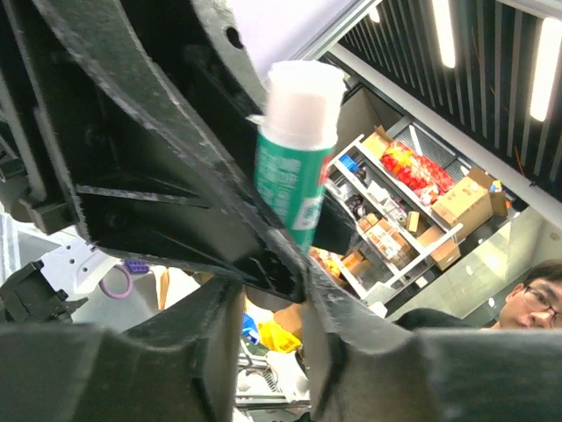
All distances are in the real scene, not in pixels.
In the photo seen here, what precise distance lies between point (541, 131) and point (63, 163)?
3.810m

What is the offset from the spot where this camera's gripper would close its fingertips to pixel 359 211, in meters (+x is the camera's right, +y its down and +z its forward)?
(0.861, -0.015, 3.997)

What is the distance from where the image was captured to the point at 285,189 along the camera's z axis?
9.9cm

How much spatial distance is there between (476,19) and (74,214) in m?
3.402

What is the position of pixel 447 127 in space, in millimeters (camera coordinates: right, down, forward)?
(1835, -925, 4183)

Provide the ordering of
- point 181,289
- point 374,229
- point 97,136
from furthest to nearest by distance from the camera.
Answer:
point 374,229 → point 181,289 → point 97,136

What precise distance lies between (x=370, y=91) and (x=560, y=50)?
2289 millimetres

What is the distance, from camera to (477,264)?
3.888m

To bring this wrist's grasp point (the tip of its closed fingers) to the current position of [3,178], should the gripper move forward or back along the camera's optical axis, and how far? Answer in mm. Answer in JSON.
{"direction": "forward", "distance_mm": 65}

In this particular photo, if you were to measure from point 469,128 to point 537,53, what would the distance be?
1.569 m

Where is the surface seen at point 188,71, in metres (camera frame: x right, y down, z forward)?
(-0.032, -0.048, 0.130)

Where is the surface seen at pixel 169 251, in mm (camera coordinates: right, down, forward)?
(-37, 14, 126)

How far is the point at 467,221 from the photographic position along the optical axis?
3688mm

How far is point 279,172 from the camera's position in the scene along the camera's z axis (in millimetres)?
96

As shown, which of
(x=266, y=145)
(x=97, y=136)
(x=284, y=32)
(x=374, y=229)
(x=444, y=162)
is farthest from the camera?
(x=444, y=162)

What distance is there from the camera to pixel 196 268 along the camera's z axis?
0.397ft

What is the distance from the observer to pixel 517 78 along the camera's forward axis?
290.8 centimetres

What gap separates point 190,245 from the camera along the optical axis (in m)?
0.124

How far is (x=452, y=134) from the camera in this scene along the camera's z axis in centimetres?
413.5

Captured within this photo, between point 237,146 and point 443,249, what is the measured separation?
3911 millimetres

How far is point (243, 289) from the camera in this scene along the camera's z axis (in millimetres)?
118

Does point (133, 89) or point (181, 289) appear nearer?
point (133, 89)

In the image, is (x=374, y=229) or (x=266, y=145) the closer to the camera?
(x=266, y=145)

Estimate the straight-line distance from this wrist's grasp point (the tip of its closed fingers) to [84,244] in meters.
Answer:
0.381

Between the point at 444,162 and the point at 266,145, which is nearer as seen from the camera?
the point at 266,145

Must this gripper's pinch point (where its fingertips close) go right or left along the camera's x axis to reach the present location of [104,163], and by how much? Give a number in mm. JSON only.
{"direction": "left", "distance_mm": 55}

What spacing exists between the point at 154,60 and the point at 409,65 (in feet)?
14.683
